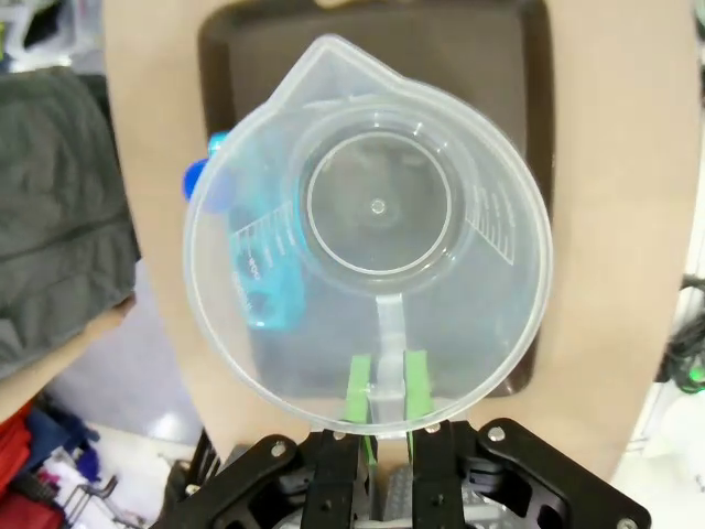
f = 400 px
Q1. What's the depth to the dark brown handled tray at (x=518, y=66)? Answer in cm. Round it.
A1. 28

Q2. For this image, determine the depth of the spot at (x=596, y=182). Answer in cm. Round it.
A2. 31

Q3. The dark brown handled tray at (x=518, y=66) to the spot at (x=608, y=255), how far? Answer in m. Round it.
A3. 0.20

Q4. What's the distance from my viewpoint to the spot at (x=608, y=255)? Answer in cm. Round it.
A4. 34

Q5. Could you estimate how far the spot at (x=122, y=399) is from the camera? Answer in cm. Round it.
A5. 189

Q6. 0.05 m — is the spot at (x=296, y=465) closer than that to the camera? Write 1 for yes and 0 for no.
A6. 0

